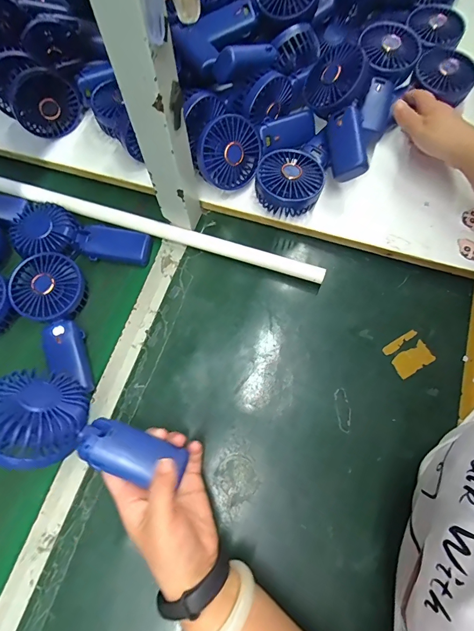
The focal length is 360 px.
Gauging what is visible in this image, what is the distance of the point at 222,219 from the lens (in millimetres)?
508

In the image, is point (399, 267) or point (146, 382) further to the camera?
point (399, 267)

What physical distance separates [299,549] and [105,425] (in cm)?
24.3

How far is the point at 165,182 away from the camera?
0.400 metres

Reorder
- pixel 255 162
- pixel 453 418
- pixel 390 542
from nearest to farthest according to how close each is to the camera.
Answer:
pixel 390 542 → pixel 453 418 → pixel 255 162

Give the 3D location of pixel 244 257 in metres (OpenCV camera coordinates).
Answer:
(0.010, -0.077, 0.478)

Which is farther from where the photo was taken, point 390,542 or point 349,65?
point 349,65

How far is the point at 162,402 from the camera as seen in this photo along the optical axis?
42.8 centimetres

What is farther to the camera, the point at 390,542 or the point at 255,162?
the point at 255,162

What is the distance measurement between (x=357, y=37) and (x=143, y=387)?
1.882ft

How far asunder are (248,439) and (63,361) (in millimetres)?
237

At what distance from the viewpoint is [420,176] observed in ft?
1.673

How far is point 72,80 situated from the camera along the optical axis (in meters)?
0.498

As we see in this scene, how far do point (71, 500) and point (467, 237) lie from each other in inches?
22.73

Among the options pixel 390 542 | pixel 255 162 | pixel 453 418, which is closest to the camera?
pixel 390 542

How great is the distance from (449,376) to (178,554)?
362mm

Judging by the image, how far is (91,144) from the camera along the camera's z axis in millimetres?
533

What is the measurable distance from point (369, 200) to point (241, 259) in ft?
0.651

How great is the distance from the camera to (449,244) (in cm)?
47.1

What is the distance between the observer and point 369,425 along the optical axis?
421mm

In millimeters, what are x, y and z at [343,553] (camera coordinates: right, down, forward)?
(112, 251, 379)

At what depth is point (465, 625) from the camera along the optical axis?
0.206 m

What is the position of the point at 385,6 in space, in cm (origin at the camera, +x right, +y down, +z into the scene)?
(22.4, -46.7, 54.4)
